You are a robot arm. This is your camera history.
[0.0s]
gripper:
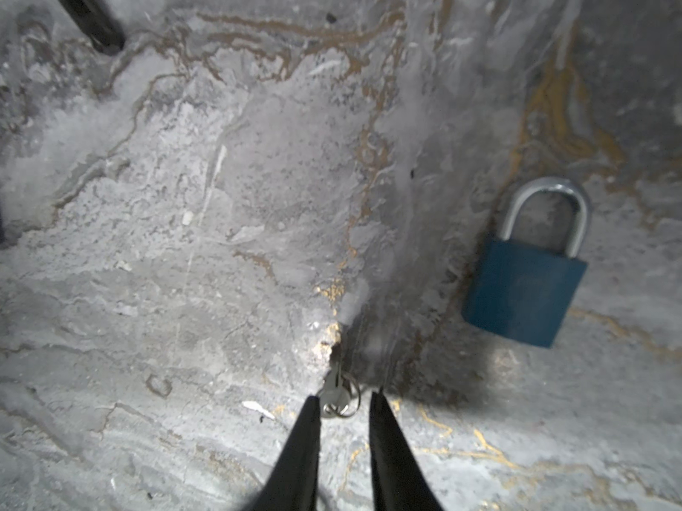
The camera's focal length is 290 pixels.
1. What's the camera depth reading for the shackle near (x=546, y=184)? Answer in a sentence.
Measured from the camera, the shackle near (x=546, y=184) is 7.1 centimeters away.
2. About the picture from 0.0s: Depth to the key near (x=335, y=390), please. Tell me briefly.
The key near (x=335, y=390) sits 10.8 centimeters from the camera.
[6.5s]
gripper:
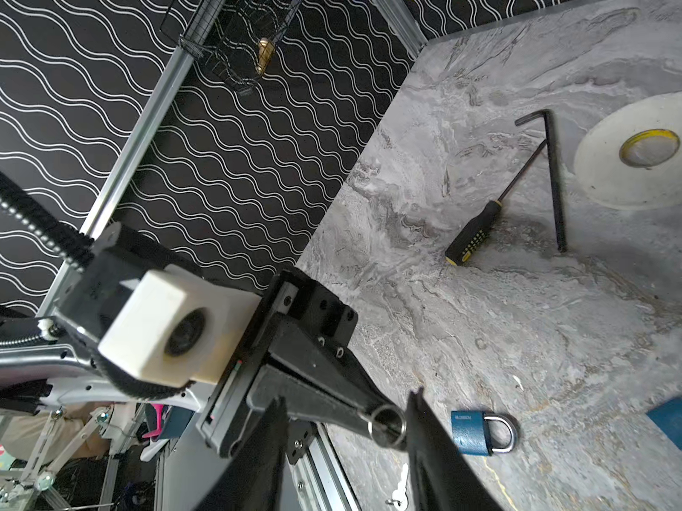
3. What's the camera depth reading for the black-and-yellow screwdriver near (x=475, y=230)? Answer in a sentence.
The black-and-yellow screwdriver near (x=475, y=230) has a depth from the camera of 36.5 centimeters.
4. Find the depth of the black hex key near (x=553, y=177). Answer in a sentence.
Along the camera's viewing axis, the black hex key near (x=553, y=177) is 33.4 centimeters out.
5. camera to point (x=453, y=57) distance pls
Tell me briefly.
Measured from the camera, point (x=453, y=57) is 57.0 centimeters away.
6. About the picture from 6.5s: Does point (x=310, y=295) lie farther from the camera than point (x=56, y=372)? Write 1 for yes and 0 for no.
0
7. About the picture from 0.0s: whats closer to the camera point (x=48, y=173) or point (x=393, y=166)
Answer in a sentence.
Out of point (x=48, y=173) and point (x=393, y=166), closest to the camera is point (x=393, y=166).
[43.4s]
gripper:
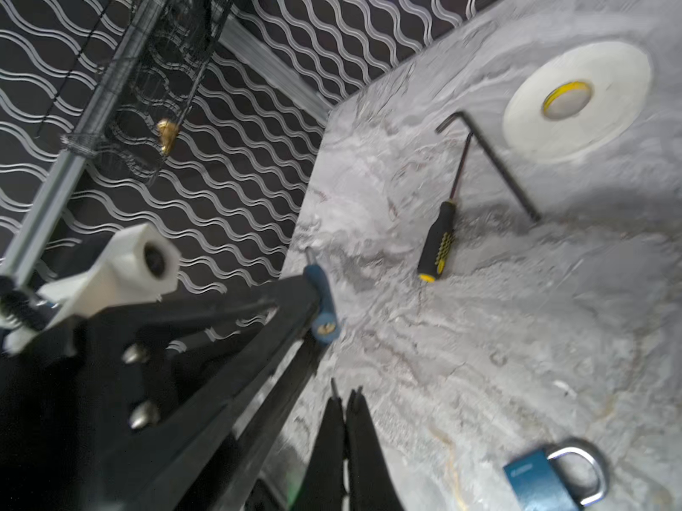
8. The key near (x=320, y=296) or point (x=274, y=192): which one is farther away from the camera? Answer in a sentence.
Between the key near (x=320, y=296) and point (x=274, y=192), the one lying at greater depth is point (x=274, y=192).
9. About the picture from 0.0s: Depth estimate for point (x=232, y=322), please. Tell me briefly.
Point (x=232, y=322) appears at a camera distance of 11.6 centimeters.
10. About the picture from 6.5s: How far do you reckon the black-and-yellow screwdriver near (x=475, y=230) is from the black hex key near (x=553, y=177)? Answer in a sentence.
The segment joining the black-and-yellow screwdriver near (x=475, y=230) and the black hex key near (x=553, y=177) has a length of 10.3 centimeters.
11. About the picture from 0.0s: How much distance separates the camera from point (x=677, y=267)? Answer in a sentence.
Seen from the camera, point (x=677, y=267) lies at a depth of 7.4 centimeters.
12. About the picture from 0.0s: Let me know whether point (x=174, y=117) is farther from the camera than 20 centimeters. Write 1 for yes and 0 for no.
0
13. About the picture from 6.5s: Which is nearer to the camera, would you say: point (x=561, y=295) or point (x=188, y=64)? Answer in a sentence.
The nearer to the camera, of point (x=561, y=295) and point (x=188, y=64), is point (x=561, y=295).
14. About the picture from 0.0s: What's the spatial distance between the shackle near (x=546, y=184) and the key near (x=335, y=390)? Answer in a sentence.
The shackle near (x=546, y=184) and the key near (x=335, y=390) sit about 9.2 centimeters from each other.
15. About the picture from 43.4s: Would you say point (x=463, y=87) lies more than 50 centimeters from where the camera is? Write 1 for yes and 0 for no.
0
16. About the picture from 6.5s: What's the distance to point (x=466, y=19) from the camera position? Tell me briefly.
Point (x=466, y=19) lies at roughly 58.3 centimeters from the camera.
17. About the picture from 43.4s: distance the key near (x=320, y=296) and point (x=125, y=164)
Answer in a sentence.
The vector from the key near (x=320, y=296) to point (x=125, y=164) has a length of 57.2 centimeters.
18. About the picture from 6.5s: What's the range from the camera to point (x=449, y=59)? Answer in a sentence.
By my estimate, point (x=449, y=59) is 57.6 centimeters from the camera.
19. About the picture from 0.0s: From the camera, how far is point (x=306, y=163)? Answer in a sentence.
Seen from the camera, point (x=306, y=163) lies at a depth of 9.4 centimeters.
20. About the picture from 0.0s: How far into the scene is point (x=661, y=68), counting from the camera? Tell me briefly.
Point (x=661, y=68) appears at a camera distance of 6.6 centimeters.
